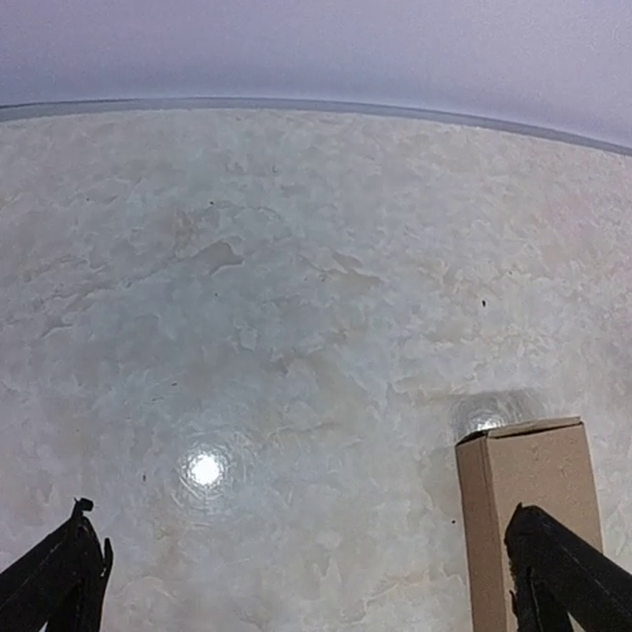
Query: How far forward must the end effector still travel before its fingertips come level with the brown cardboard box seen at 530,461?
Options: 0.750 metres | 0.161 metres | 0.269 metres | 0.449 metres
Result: 0.161 metres
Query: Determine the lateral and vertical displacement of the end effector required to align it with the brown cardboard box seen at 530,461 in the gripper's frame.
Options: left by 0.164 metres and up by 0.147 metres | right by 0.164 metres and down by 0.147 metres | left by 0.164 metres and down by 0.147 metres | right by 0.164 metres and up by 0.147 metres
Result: right by 0.164 metres and down by 0.147 metres
